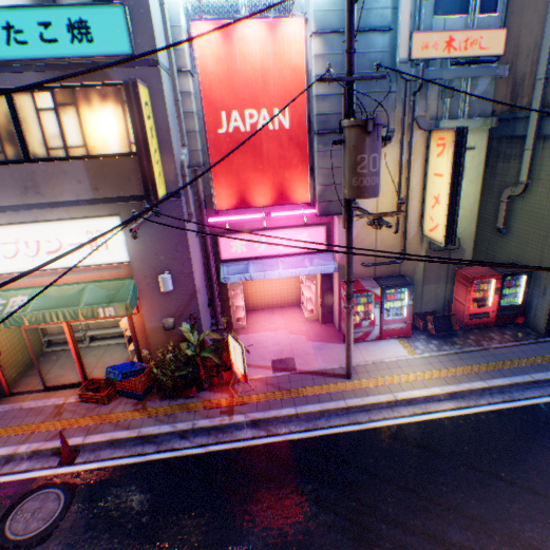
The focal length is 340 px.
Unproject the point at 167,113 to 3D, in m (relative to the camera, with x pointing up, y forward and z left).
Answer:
(3.86, 7.96, 2.56)

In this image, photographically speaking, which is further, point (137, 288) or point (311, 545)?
point (137, 288)

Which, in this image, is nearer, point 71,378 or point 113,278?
point 113,278

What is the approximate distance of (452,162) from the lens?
9.22 metres

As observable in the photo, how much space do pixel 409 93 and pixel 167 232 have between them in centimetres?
826

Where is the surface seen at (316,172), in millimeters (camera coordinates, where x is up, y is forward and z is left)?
(3163, 10255, -1273)

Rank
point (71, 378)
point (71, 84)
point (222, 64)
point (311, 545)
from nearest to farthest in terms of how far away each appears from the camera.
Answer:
1. point (311, 545)
2. point (71, 84)
3. point (222, 64)
4. point (71, 378)

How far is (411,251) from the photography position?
1189cm

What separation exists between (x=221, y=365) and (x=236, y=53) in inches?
369

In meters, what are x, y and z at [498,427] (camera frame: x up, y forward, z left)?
(-3.81, 8.53, -5.63)

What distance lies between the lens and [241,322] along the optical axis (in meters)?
13.5

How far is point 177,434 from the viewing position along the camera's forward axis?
29.8 ft

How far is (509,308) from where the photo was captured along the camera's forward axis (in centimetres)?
1215

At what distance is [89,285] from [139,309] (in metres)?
1.50

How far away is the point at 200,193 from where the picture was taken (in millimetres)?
10107

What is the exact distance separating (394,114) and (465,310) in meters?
7.20

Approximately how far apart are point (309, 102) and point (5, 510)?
12.3 metres

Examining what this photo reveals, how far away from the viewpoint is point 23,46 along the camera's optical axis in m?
7.17

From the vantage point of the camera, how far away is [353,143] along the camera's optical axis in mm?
6782

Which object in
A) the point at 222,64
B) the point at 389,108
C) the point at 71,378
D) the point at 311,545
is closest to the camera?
the point at 311,545

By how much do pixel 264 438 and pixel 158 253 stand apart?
5555 mm

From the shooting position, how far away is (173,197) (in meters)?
8.69

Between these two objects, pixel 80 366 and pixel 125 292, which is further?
pixel 80 366
